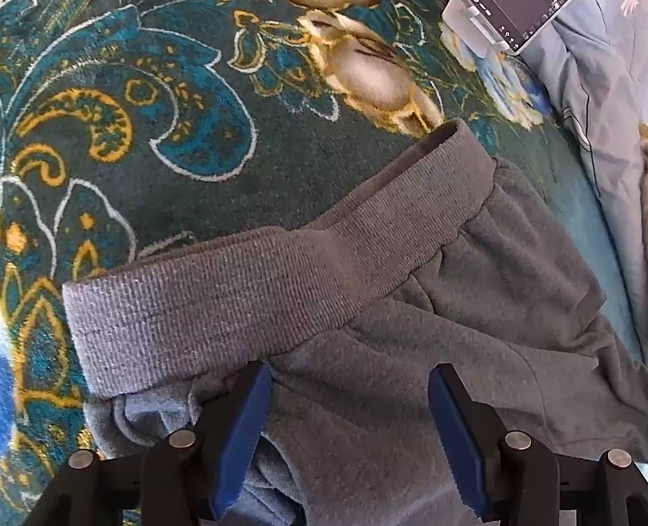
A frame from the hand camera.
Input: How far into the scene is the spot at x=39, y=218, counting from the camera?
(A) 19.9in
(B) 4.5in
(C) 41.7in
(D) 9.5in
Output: B
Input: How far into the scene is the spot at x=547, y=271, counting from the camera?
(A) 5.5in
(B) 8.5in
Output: B
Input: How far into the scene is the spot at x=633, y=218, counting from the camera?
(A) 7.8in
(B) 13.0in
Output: B
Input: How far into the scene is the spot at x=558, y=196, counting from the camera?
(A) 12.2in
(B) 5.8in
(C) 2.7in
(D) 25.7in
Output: A
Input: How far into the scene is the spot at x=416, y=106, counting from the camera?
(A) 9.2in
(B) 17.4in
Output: A
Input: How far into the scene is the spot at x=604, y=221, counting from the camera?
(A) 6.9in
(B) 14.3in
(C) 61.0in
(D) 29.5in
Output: B
